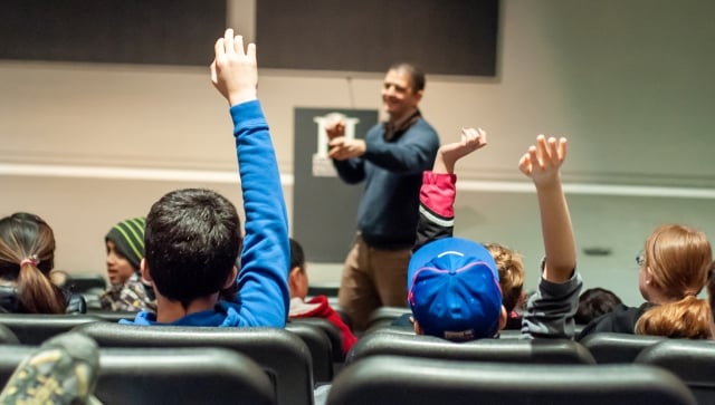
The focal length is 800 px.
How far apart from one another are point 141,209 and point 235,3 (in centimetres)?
144

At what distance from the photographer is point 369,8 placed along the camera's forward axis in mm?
5008

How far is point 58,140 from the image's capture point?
5195mm

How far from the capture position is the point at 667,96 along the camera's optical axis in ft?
16.8

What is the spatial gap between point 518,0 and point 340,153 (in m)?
2.06

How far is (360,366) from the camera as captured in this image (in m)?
1.09

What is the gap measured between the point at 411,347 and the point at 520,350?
7.0 inches

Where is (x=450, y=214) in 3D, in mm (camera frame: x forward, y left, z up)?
(2105, -244, -32)

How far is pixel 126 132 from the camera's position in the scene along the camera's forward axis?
517 cm

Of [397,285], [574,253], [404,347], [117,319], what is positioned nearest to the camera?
[404,347]

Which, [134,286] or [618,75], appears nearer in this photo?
[134,286]

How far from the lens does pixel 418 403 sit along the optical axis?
1.06m

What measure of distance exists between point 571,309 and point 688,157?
12.9 ft

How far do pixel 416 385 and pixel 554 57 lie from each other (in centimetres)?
434

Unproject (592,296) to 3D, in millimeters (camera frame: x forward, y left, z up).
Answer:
(2934, -858, -342)

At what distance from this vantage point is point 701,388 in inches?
58.1

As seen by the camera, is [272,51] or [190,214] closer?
[190,214]

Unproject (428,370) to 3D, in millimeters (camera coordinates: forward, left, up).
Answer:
(1056, -93, -222)

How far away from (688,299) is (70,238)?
164 inches

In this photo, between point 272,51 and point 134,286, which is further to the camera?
point 272,51

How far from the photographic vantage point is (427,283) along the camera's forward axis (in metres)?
1.46

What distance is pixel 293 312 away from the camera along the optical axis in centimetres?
262

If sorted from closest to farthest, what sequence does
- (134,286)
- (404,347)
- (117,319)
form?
(404,347) < (117,319) < (134,286)
